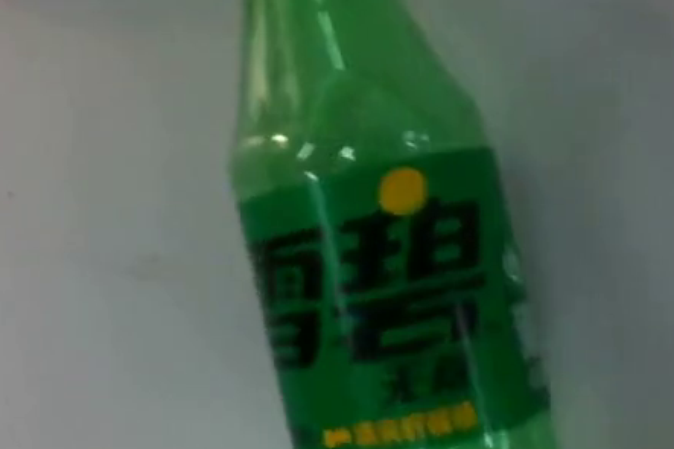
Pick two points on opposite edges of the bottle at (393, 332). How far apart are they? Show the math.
Physical size ≈ 6.0 cm
Edges: (274, 360), (525, 303)
Size in the image = √((525 − 274)² + (360 − 303)²) = 257 px
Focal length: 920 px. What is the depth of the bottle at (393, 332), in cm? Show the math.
Depth = focal length × physical size ÷ size in the image = 920 × 6.0 ÷ 257 = 21.5 cm
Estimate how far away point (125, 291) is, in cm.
26.3
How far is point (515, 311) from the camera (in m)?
0.21
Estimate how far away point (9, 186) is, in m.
0.26
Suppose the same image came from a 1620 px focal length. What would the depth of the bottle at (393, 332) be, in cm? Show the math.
Depth = focal length × physical size ÷ size in the image = 1620 × 6.0 ÷ 257 = 37.8 cm
